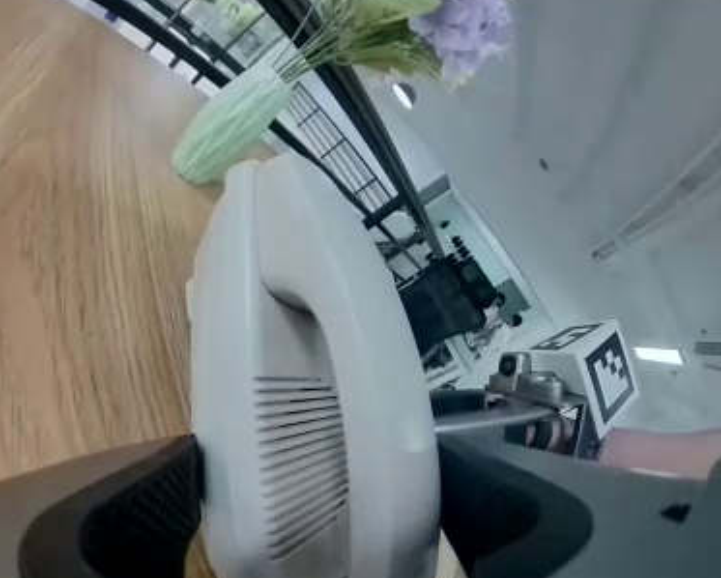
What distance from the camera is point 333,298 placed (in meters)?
0.076

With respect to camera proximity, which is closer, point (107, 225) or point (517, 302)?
point (107, 225)

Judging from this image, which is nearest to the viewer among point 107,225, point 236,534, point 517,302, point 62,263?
point 236,534

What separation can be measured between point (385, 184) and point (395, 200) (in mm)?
5139

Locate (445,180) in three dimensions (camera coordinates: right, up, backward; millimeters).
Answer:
(1887, 2361, -6196)

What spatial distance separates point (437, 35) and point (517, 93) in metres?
4.787

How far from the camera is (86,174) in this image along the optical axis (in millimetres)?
135

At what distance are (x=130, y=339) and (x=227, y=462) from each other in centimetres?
9.4

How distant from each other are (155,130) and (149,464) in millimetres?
315

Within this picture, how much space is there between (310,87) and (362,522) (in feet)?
23.220

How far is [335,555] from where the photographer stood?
7.3cm

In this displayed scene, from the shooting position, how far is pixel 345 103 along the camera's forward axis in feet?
2.320

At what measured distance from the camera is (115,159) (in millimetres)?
165

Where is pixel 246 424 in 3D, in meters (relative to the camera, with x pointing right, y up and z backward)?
(-0.031, -0.037, -0.072)

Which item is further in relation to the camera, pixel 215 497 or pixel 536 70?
pixel 536 70

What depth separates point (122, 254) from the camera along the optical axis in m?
0.137

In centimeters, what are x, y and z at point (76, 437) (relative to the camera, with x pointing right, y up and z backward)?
(-10.6, -5.7, -7.2)

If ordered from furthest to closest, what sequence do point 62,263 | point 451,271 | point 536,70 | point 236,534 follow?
point 536,70 → point 451,271 → point 62,263 → point 236,534

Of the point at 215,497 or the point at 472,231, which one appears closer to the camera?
the point at 215,497

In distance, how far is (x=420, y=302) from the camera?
2.046m

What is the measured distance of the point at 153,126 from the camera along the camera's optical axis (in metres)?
0.233

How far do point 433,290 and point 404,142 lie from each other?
503.9 centimetres

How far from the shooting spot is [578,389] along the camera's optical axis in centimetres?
17.6
